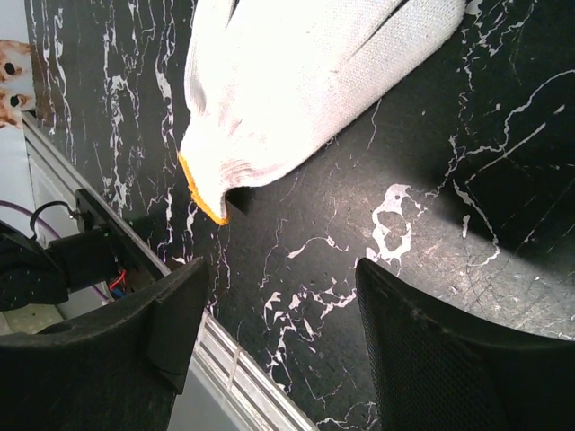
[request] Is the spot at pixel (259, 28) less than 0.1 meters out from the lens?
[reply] no
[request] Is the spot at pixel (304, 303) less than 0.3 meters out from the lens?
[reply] yes
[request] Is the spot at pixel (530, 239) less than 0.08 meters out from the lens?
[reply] no
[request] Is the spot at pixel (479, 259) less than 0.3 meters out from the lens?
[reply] yes
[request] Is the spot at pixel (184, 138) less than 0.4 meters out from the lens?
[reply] yes
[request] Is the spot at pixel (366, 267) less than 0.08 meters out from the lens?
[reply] no
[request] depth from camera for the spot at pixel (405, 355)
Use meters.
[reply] 0.088 meters
